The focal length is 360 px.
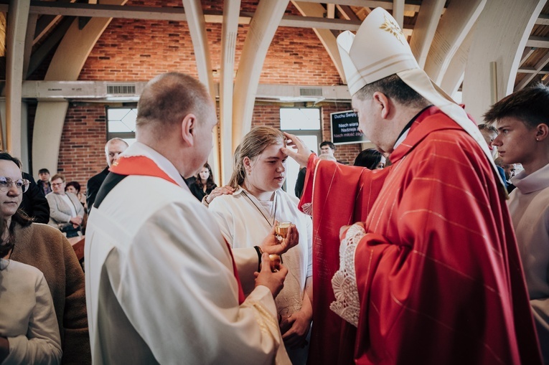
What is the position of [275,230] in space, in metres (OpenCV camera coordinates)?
(0.00, 0.22, 1.70)

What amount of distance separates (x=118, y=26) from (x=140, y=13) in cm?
248

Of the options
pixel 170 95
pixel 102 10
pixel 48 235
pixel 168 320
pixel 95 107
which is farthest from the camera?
pixel 95 107

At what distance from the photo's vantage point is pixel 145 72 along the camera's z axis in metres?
9.54

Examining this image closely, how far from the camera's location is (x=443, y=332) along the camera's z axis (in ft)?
3.60

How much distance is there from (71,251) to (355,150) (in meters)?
9.92

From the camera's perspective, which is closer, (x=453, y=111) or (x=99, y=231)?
(x=99, y=231)

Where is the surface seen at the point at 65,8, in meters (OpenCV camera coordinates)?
(-3.98, -3.32, 6.95)

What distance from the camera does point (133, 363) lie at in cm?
109

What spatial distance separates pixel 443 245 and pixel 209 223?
0.70 metres

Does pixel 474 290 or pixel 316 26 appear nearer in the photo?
pixel 474 290

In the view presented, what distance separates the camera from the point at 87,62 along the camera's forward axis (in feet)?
30.5

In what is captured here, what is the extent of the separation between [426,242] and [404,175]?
28 cm

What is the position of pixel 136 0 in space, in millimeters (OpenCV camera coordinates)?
(-3516, -4652, 9312)

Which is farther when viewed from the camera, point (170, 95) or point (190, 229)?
point (170, 95)

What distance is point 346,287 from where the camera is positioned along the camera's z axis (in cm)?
133

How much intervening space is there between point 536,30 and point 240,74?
7.57 metres

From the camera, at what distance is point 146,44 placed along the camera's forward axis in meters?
9.55

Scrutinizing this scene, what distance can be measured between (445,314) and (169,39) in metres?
10.1

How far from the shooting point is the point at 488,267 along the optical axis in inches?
42.3

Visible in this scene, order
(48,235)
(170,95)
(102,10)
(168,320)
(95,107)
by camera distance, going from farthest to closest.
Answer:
1. (95,107)
2. (102,10)
3. (48,235)
4. (170,95)
5. (168,320)

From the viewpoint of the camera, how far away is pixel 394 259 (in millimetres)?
1178

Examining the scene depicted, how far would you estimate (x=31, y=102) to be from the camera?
9094mm
